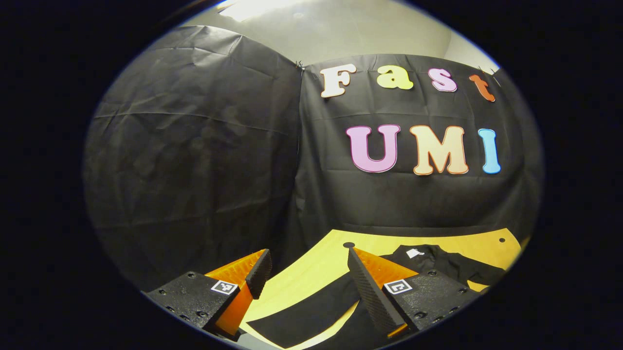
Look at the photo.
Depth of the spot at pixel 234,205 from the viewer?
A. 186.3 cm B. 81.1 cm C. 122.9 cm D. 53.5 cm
D
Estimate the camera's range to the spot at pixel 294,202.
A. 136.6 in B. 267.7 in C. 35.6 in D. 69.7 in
C
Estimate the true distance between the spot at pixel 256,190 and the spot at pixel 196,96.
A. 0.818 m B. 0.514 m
B
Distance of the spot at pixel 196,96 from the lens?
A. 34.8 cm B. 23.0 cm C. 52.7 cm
A
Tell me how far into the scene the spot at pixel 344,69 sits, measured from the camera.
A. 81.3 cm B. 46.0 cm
A
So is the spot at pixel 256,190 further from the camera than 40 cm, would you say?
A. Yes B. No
A
